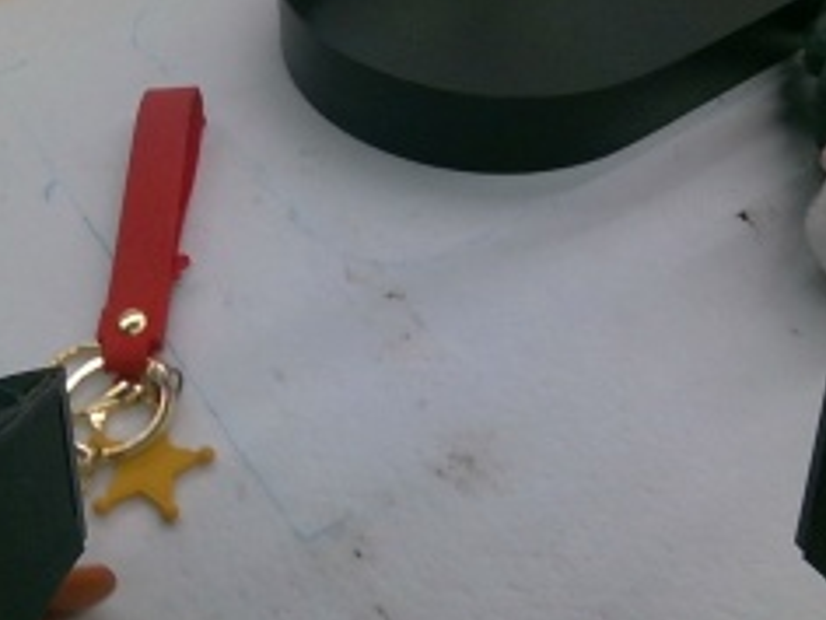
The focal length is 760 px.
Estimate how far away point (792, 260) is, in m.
0.23
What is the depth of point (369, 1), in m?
0.29
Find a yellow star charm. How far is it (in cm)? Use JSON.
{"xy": [145, 474], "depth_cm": 18.3}
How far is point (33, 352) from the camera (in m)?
0.20
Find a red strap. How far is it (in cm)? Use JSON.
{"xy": [148, 260], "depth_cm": 20.9}
